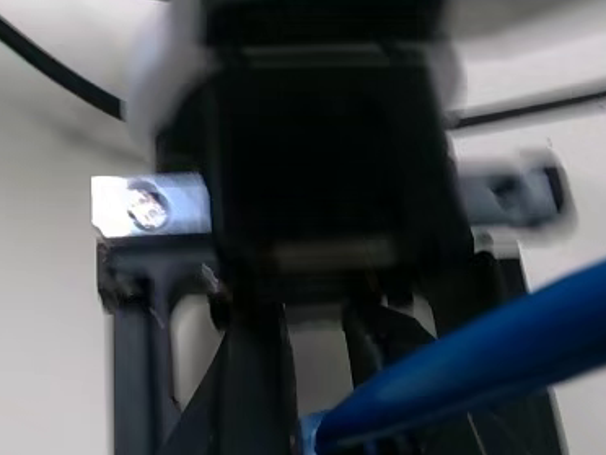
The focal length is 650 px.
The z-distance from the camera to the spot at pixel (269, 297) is 97mm.
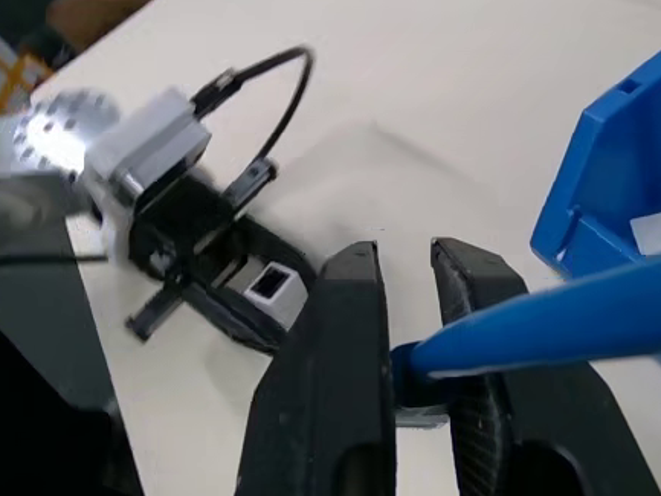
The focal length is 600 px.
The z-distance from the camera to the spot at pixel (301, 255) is 289mm.
